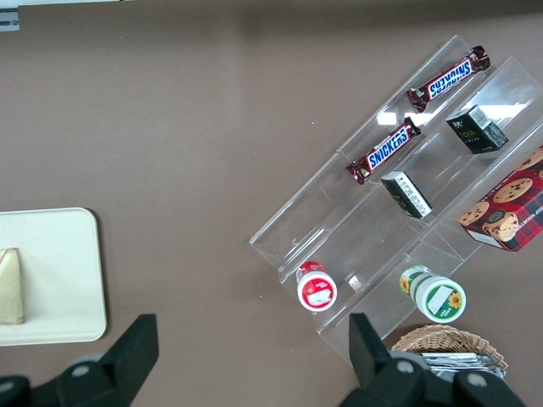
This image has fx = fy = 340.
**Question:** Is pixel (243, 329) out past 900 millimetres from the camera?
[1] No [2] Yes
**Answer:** [1] No

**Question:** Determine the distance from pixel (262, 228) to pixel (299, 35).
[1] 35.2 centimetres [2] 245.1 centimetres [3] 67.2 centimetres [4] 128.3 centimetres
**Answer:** [1] 35.2 centimetres

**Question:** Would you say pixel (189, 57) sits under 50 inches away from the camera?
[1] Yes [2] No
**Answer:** [1] Yes

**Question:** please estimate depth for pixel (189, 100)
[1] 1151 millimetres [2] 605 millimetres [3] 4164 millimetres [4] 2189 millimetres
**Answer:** [2] 605 millimetres

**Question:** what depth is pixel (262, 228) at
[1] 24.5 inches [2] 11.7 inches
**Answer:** [1] 24.5 inches

